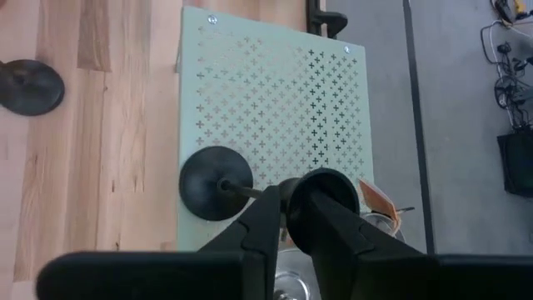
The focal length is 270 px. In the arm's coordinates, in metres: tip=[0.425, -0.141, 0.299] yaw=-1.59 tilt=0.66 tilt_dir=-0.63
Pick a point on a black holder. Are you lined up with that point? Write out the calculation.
Black holder: at (32, 86)
Spot straight below the gripper: (213, 197)
Error right in the picture ≈ -0.186 m
Error up in the picture ≈ 0.128 m
Picture right, in the arm's axes = (cos(yaw), sin(yaw)) = (cos(-1.59), sin(-1.59)) = (-0.019, -1.000)
Picture up, in the arm's axes = (-sin(yaw), cos(yaw)) = (1.000, -0.019)
Move = error right * picture right + error up * picture up = -0.186 * (-0.019, -1.000) + 0.128 * (1.000, -0.019) = (0.132, 0.184) m
Goal = tip + move = (0.425, -0.141) + (0.132, 0.184) = (0.557, 0.043) m
Length of the move = sqrt(0.132^2 + 0.184^2) = 0.226 m
Lined up (within 0.02 m)? 0.226 >= 0.02, so no
